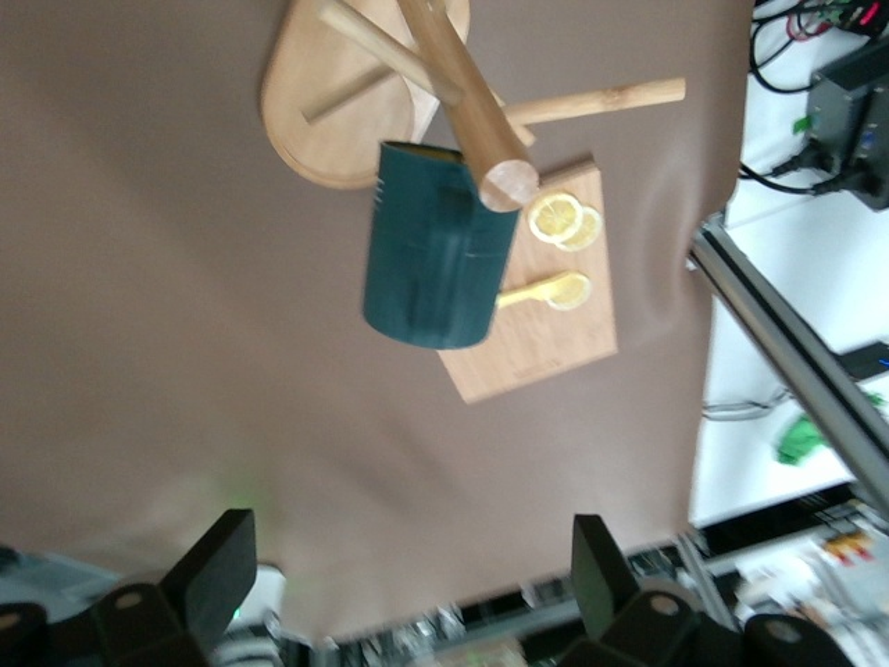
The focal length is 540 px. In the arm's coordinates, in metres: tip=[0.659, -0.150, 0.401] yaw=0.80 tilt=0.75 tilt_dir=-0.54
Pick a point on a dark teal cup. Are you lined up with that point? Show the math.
Dark teal cup: at (439, 246)
Where the gripper would land if it went straight down: (330, 69)
Offset right in the picture ≈ 0.035 m
Offset up in the picture ≈ 0.009 m (measured in the arm's xy plane; from this camera angle, the point appears below the landing spot)
Picture right, in the arm's axes = (cos(yaw), sin(yaw)) = (cos(0.80), sin(0.80)) = (0.697, 0.717)
Picture up, in the arm's axes = (-sin(yaw), cos(yaw)) = (-0.717, 0.697)
Move = offset right × picture right + offset up × picture up = 0.035 × (0.697, 0.717) + 0.009 × (-0.717, 0.697) = (0.018, 0.031) m
Target = tip + move = (0.659, -0.150) + (0.018, 0.031) = (0.677, -0.119) m
Distance to move = √(0.018² + 0.031²) = 0.036 m
Lined up (within 0.02 m)? 0.036 ≥ 0.02, so no
